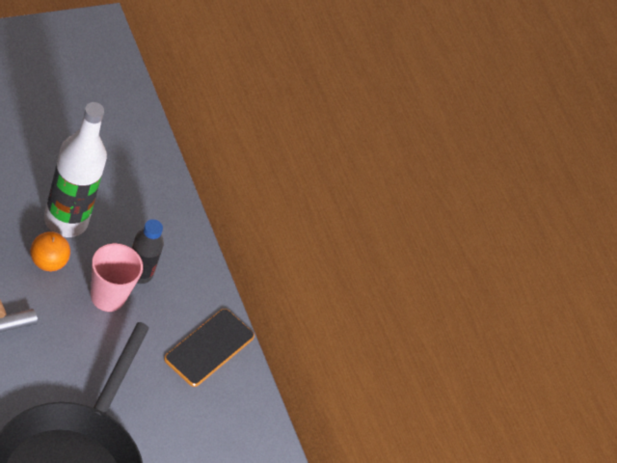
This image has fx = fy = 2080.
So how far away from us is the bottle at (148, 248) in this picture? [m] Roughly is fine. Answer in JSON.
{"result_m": 3.4}

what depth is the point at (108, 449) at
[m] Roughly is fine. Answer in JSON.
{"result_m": 3.3}

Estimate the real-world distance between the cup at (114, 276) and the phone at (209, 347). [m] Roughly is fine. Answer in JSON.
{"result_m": 0.2}

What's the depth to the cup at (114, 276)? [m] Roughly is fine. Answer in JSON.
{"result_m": 3.5}

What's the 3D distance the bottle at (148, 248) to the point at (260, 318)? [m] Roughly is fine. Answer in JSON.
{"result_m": 1.2}

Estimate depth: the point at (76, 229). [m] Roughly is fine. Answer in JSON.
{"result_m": 3.5}

